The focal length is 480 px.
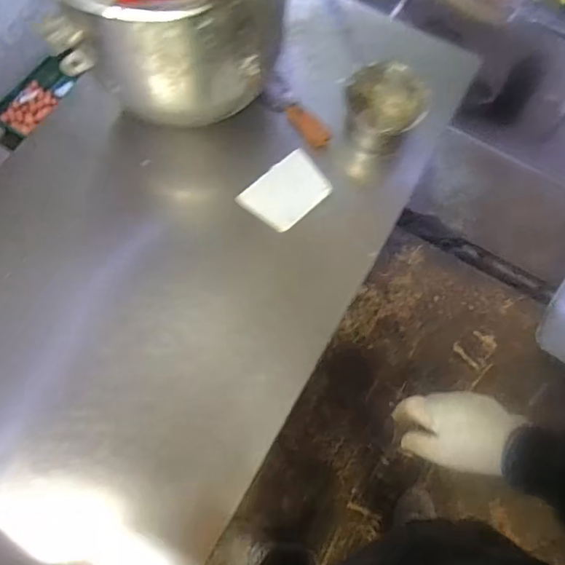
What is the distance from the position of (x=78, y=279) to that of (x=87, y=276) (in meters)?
0.014

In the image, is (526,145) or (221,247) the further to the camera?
(526,145)

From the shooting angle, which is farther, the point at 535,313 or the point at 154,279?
the point at 535,313

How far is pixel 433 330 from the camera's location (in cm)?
145.9

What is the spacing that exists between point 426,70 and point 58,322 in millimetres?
752

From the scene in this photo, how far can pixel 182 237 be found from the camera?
0.760 meters

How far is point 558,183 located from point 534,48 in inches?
43.53

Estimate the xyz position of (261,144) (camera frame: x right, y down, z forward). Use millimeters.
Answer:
(-35, -227, 796)

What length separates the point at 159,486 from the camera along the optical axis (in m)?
0.659

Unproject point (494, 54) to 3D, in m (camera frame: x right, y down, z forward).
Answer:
(1.074, -1.152, 2.447)

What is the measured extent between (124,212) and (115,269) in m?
0.092

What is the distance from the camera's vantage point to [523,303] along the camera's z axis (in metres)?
1.505

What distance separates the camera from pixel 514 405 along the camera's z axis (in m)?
1.380

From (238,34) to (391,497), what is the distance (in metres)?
1.203

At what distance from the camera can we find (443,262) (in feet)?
5.030

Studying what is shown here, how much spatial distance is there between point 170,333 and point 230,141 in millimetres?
323

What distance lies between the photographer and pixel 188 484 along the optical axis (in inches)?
26.16

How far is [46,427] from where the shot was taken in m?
0.688

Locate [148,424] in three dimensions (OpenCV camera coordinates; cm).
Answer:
(-18.3, 19.4, 65.9)

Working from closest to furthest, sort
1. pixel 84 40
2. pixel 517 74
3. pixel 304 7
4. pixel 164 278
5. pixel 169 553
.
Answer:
pixel 84 40 → pixel 169 553 → pixel 164 278 → pixel 304 7 → pixel 517 74

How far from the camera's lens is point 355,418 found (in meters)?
1.372

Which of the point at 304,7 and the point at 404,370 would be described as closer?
the point at 304,7

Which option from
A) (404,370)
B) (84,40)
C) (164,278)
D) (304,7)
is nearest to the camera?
(84,40)
